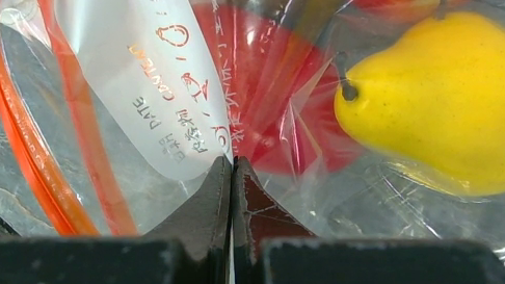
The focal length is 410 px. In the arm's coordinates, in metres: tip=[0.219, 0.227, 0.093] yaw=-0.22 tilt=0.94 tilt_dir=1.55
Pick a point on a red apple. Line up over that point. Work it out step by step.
Red apple: at (280, 80)
Going straight down, the gripper lands at: (262, 152)
Gap right in the image: about 0.008 m
Gap up in the image: about 0.036 m
Image right, in the arm's axes = (cos(yaw), sin(yaw)) = (cos(-0.22), sin(-0.22)) = (0.976, -0.218)
Image up, in the arm's axes = (-sin(yaw), cos(yaw)) = (0.218, 0.976)
Move = gap right * image right + gap up * image up = 0.008 * (0.976, -0.218) + 0.036 * (0.218, 0.976) = (0.016, 0.033) m
Goal = tip + move = (0.219, 0.227) + (0.016, 0.033) = (0.235, 0.260) m
Length of the move = sqrt(0.016^2 + 0.033^2) = 0.037 m
Lined up already (within 0.02 m)? 0.037 >= 0.02, so no
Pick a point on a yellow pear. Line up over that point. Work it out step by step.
Yellow pear: at (459, 101)
Going straight down, the gripper lands at: (262, 152)
Gap right in the image: about 0.081 m
Gap up in the image: about 0.022 m
Image right, in the arm's axes = (cos(yaw), sin(yaw)) = (cos(-0.22), sin(-0.22)) = (0.976, -0.218)
Image up, in the arm's axes = (-sin(yaw), cos(yaw)) = (0.218, 0.976)
Move = gap right * image right + gap up * image up = 0.081 * (0.976, -0.218) + 0.022 * (0.218, 0.976) = (0.084, 0.004) m
Goal = tip + move = (0.219, 0.227) + (0.084, 0.004) = (0.303, 0.231) m
Length of the move = sqrt(0.084^2 + 0.004^2) = 0.084 m
Lined up already (within 0.02 m)? 0.084 >= 0.02, so no
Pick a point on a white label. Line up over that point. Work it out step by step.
White label: at (125, 13)
Going straight down, the gripper lands at: (262, 152)
Gap right in the image: about -0.032 m
Gap up in the image: about 0.051 m
Image right, in the arm's axes = (cos(yaw), sin(yaw)) = (cos(-0.22), sin(-0.22)) = (0.976, -0.218)
Image up, in the arm's axes = (-sin(yaw), cos(yaw)) = (0.218, 0.976)
Move = gap right * image right + gap up * image up = -0.032 * (0.976, -0.218) + 0.051 * (0.218, 0.976) = (-0.020, 0.057) m
Goal = tip + move = (0.219, 0.227) + (-0.020, 0.057) = (0.199, 0.284) m
Length of the move = sqrt((-0.020)^2 + 0.057^2) = 0.060 m
Lined up already (within 0.02 m)? 0.060 >= 0.02, so no
